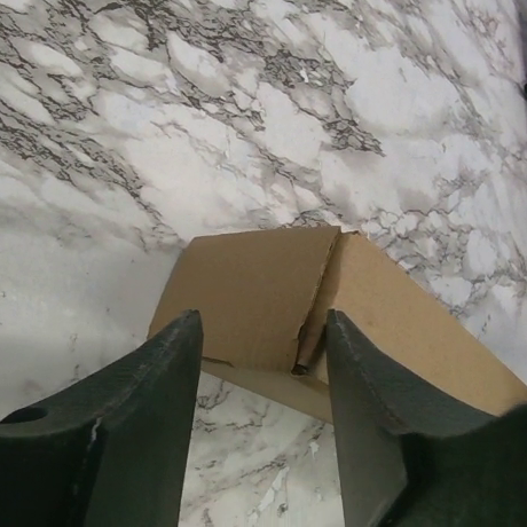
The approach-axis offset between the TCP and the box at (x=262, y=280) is 25 mm.
